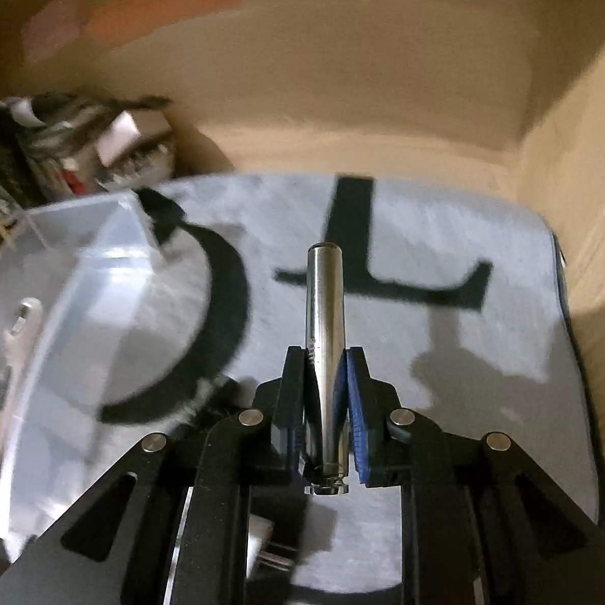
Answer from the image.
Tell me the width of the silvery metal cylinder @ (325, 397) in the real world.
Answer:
14 mm
